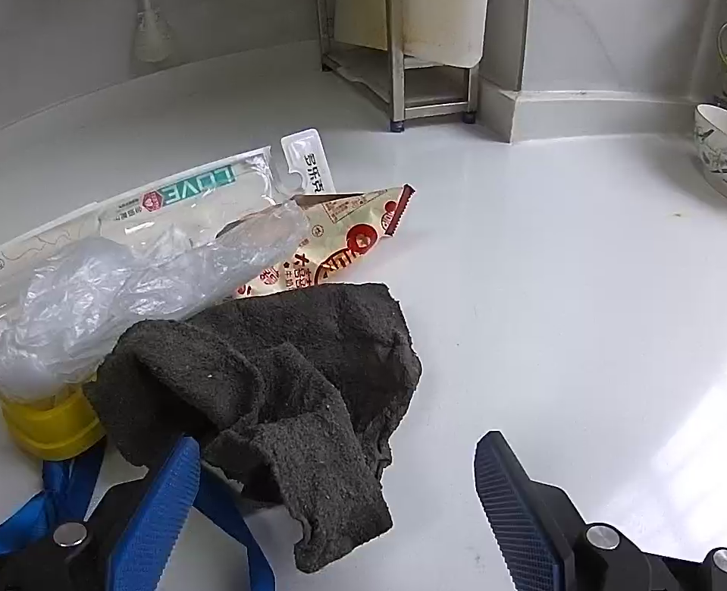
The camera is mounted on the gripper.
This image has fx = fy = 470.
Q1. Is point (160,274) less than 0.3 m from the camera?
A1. yes

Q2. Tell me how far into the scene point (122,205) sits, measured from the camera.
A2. 0.22 m

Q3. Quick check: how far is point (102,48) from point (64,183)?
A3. 0.19 m

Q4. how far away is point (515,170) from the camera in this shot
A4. 0.32 m

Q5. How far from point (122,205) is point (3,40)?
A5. 0.39 m

